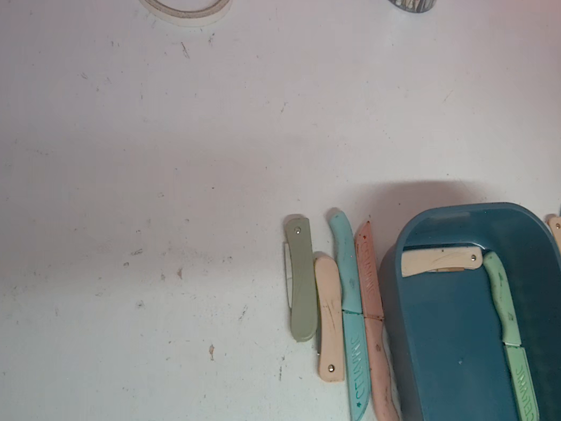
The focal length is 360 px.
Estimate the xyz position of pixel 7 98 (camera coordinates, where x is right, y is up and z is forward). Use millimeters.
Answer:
(-206, 79, 322)

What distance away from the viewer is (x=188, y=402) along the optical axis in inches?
10.48

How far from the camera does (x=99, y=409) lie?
0.848 ft

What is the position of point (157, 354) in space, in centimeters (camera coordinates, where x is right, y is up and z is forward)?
(-8.8, -10.0, 27.4)

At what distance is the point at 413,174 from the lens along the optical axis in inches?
14.07

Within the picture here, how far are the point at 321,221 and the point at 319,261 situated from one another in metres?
0.04

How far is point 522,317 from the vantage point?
0.31 m

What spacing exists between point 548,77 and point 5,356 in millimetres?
621

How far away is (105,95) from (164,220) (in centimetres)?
11.3

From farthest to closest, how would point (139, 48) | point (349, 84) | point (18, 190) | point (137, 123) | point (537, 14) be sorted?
point (537, 14), point (349, 84), point (139, 48), point (137, 123), point (18, 190)

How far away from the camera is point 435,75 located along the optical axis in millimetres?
405

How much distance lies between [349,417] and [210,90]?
29.5cm

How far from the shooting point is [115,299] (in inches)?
11.15

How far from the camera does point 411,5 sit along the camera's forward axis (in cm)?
42.0

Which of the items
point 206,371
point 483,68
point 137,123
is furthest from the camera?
point 483,68

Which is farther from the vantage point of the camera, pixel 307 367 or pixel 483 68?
pixel 483 68

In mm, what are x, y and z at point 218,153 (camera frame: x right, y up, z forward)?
(-51, 45, 333)

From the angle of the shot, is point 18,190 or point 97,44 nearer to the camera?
point 18,190

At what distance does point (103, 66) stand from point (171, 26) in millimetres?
70

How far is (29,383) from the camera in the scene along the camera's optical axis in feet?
0.85

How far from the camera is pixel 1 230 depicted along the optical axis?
0.949ft

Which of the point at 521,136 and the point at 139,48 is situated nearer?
the point at 139,48

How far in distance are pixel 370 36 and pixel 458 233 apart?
22.9 cm
